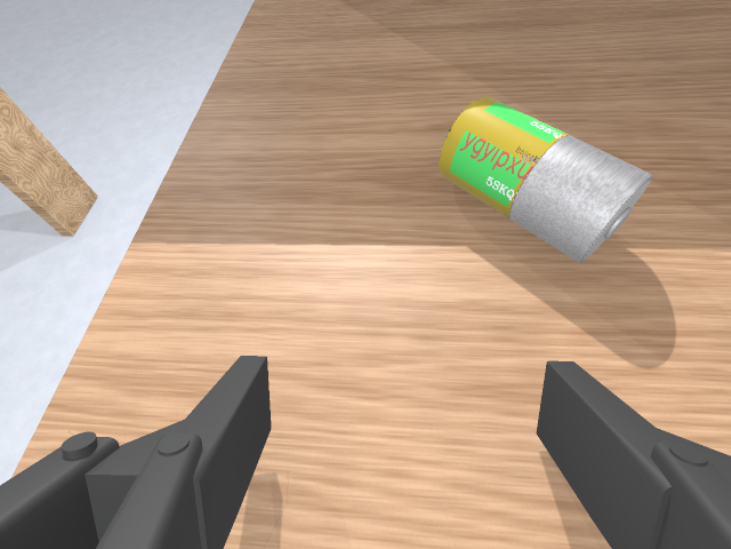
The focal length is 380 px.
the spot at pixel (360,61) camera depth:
219 mm.
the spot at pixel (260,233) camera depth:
151 mm.
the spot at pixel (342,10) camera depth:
256 mm.
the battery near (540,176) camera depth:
119 mm.
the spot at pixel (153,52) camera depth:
2195 mm.
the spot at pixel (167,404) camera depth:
115 mm.
